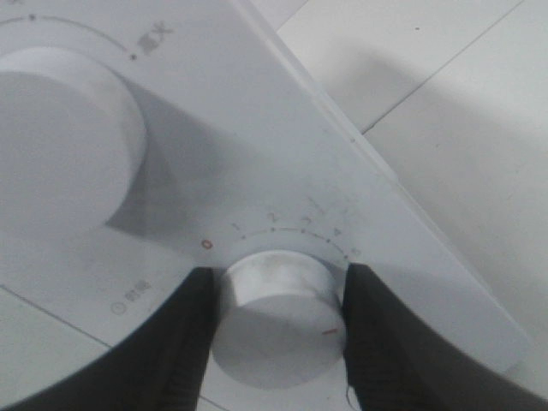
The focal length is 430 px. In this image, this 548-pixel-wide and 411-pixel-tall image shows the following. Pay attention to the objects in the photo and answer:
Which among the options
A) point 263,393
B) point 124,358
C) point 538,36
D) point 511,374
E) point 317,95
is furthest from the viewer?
point 538,36

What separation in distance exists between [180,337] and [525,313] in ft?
0.548

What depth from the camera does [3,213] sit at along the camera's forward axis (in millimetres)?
88

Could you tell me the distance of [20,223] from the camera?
0.090 m

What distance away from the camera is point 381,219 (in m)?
0.118

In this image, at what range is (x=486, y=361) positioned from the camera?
157 millimetres

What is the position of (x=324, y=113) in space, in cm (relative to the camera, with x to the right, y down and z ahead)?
(1.2, -1.8, 10.4)

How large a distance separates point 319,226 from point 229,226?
24 mm

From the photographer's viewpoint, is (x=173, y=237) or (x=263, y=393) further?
(x=263, y=393)

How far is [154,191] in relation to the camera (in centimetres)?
10.5

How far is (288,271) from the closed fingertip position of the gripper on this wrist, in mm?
18

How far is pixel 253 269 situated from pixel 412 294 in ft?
0.190

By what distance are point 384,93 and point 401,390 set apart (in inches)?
14.67

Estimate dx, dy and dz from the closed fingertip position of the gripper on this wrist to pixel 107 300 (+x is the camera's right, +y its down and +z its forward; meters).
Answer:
(-0.051, 0.003, 0.010)

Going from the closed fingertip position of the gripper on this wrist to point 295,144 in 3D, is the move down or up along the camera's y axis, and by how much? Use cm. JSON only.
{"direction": "up", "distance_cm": 4.2}

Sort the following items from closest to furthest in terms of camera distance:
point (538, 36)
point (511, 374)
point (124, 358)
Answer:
point (124, 358), point (511, 374), point (538, 36)

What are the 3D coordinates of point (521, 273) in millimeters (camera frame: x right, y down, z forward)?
(116, 40, 202)

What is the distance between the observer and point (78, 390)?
0.063 m

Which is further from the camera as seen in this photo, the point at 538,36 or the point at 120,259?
the point at 538,36

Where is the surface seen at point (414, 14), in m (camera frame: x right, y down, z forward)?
(0.156, -0.193, 0.478)

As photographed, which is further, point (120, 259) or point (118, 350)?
point (120, 259)

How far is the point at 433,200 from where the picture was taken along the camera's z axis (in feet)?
0.904

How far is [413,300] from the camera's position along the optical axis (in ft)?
0.451

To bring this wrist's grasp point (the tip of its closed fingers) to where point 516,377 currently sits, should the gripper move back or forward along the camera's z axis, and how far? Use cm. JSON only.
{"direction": "forward", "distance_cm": 5.5}

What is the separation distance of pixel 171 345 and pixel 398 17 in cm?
51.1

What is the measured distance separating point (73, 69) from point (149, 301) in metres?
0.074

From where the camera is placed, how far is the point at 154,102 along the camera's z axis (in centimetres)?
9.5
